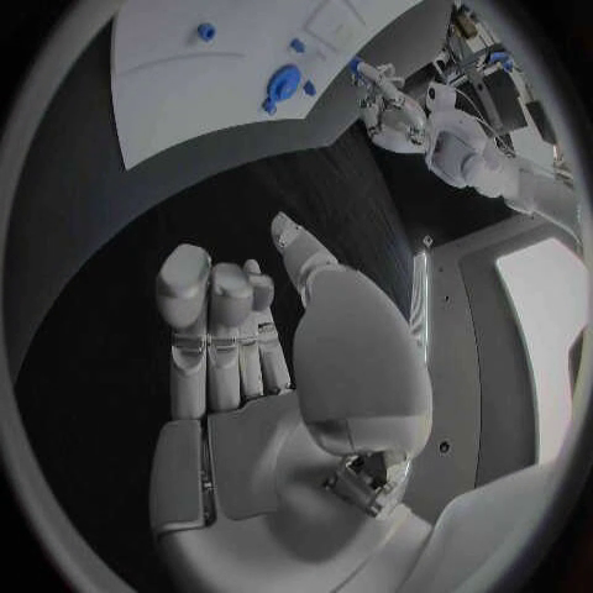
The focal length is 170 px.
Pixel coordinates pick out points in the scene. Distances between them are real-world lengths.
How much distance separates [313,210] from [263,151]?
2.264 feet

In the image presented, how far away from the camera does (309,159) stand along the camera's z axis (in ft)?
3.50

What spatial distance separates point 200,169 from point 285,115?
200mm

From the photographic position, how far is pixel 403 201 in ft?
7.05

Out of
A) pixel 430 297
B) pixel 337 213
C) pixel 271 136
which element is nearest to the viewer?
pixel 271 136

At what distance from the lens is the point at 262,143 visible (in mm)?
330

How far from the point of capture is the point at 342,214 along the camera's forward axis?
3.952 feet

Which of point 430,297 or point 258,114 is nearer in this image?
point 258,114

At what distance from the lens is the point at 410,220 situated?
87.30 inches

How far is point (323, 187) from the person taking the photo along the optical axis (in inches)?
43.47

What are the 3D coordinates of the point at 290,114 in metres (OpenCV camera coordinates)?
(-0.001, -0.318, 0.281)

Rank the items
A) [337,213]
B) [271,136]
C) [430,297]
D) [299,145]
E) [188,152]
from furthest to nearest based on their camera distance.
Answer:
1. [430,297]
2. [337,213]
3. [299,145]
4. [271,136]
5. [188,152]

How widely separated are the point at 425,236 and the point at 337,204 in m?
2.12

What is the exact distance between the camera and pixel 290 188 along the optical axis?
0.92 metres

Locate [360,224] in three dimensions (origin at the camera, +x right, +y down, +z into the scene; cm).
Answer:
(60.3, -51.0, 134.2)

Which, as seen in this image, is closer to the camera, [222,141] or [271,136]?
[222,141]

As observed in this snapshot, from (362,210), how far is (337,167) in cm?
39.8

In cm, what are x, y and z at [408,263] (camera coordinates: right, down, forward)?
(170.6, -38.4, 206.9)

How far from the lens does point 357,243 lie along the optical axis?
4.150 feet

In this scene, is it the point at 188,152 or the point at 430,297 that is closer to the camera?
the point at 188,152

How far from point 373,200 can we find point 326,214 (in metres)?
0.97

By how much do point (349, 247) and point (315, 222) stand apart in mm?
341

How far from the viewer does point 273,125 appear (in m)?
0.29
